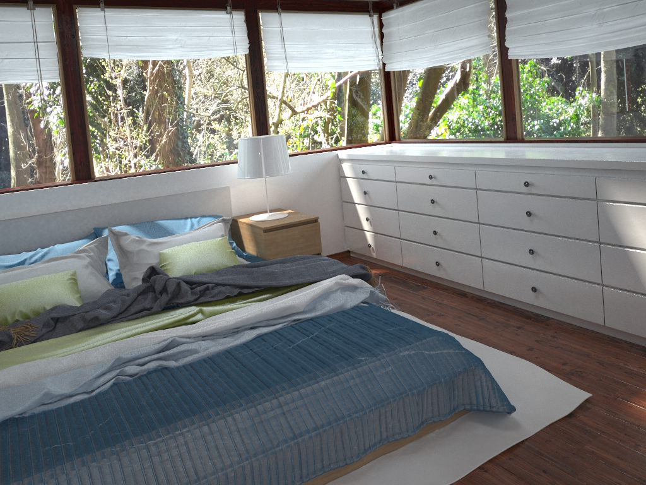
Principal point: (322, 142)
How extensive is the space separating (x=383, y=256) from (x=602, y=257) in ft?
5.97

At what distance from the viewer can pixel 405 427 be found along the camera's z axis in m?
1.92

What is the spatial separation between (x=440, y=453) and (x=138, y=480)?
1.01 metres

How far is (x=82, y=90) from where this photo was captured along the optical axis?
3746 millimetres

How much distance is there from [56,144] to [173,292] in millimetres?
1681

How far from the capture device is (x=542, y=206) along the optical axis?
2.95 meters

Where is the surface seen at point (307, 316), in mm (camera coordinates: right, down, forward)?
(-69, 777, 2466)

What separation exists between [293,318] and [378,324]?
0.38 m

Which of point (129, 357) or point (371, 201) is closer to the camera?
point (129, 357)

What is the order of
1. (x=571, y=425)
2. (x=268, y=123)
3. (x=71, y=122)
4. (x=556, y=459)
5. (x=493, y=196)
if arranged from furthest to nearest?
(x=268, y=123)
(x=71, y=122)
(x=493, y=196)
(x=571, y=425)
(x=556, y=459)

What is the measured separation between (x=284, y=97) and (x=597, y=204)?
8.50ft

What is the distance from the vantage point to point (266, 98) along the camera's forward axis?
445 cm

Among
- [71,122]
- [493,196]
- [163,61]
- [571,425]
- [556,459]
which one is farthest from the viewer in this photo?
[163,61]

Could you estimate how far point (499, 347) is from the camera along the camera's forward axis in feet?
8.92

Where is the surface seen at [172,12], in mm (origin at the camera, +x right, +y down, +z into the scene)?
(-1110, -955, 4060)

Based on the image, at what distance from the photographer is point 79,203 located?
3.62 m

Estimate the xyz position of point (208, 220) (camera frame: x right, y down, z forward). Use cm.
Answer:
(-81, 55, 388)

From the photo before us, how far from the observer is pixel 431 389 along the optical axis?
2008 mm

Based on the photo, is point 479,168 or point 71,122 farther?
point 71,122

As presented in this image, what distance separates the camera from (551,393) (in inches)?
87.6

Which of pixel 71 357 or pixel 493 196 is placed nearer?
pixel 71 357

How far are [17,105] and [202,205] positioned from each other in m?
1.38

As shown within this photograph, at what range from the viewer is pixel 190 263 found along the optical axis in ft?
10.4
